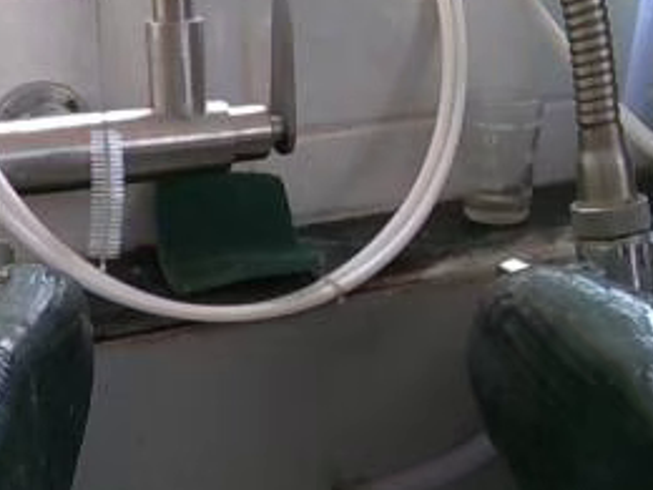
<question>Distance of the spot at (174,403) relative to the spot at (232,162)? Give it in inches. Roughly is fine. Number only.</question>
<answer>4</answer>
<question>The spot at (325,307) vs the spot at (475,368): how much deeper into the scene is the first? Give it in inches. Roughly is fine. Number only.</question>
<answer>13</answer>
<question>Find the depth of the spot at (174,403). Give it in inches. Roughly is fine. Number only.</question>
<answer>16</answer>
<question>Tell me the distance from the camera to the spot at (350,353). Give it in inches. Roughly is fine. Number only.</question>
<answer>18</answer>
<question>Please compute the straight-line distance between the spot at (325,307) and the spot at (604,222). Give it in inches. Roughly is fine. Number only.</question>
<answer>5</answer>
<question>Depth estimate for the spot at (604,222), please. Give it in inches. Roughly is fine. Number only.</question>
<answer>13</answer>
